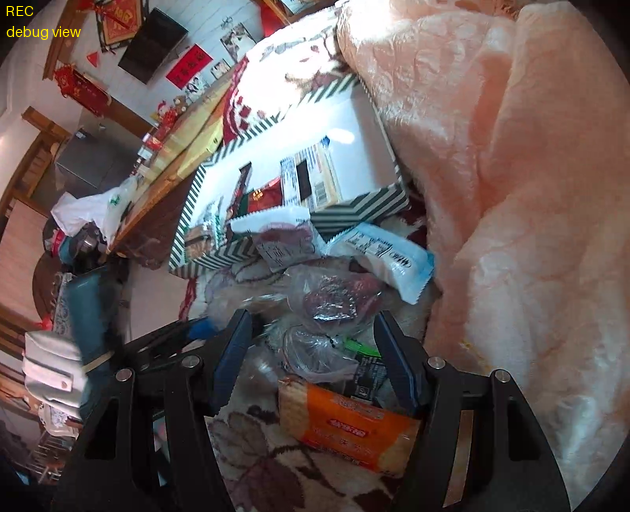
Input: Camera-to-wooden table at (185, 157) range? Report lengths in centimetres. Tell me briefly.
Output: About 60.6 centimetres.
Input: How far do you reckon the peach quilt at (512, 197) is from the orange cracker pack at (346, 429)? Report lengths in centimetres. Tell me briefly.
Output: Best guess: 16.6 centimetres.
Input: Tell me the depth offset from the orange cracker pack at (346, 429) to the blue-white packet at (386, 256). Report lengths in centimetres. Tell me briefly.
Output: It's 4.8 centimetres farther away.
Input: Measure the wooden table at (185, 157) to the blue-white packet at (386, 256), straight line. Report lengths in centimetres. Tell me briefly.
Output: Roughly 68.1 centimetres.
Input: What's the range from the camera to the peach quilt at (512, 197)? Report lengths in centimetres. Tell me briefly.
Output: Looks like 9.7 centimetres.
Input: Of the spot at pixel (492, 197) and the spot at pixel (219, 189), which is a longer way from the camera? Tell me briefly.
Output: The spot at pixel (219, 189) is farther.
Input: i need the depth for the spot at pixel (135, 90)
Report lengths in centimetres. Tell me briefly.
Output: 147.5 centimetres or so.
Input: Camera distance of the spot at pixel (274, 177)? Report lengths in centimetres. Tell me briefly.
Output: It's 30.2 centimetres away.
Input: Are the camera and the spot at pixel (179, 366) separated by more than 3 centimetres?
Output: yep
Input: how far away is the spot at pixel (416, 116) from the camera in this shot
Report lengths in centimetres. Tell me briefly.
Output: Maybe 17.4 centimetres.
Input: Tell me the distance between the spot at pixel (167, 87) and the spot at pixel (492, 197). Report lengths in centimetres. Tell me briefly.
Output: Best guess: 255.6 centimetres.
